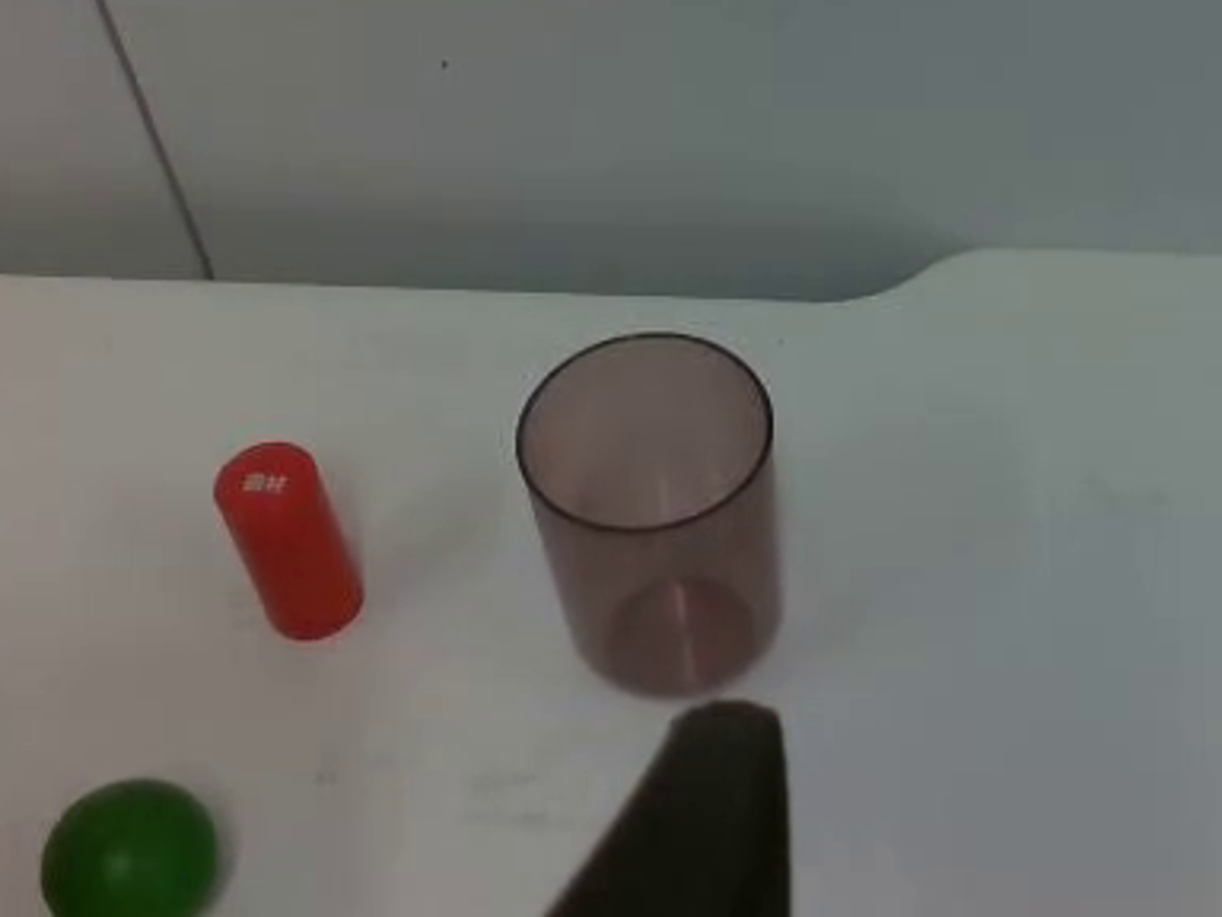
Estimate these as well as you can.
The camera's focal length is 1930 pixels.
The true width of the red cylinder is 28mm.
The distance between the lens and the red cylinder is 561mm.
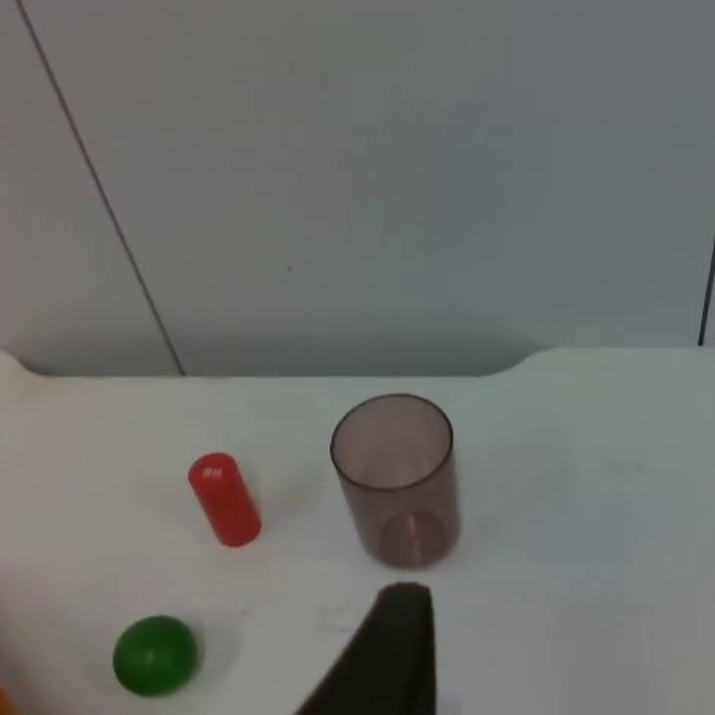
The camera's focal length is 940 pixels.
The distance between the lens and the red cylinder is 566mm.
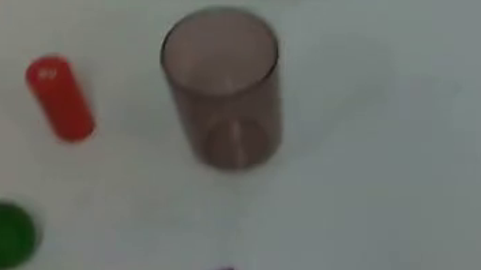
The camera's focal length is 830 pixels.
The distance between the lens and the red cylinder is 525mm.
